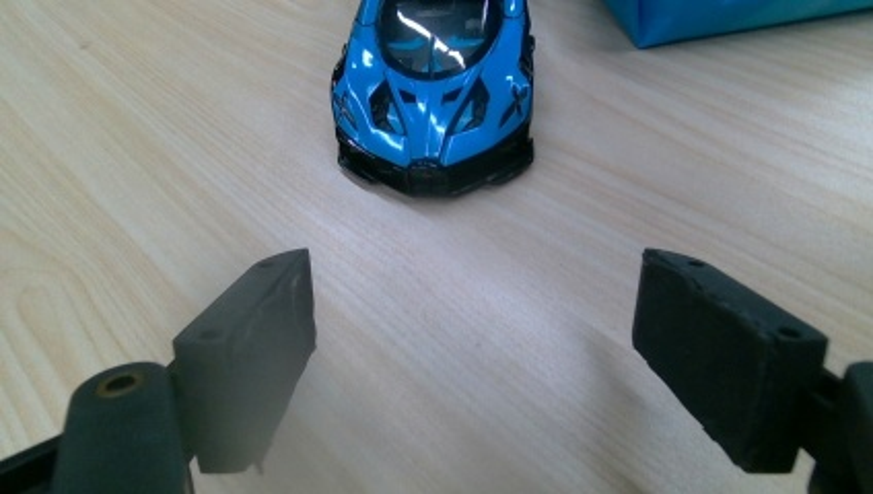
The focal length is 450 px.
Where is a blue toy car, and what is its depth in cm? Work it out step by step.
Pixel: (431, 81)
Endpoints: (332, 97), (532, 97)
Size in pixels = 532 − 332 = 200 px
Actual size ≈ 6.3 cm
Depth = focal length × actual size ÷ size in pixels = 450 × 6.3 ÷ 200 = 14.2 cm
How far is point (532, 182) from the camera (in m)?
0.148
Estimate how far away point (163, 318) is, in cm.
13.8
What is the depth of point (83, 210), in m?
0.163
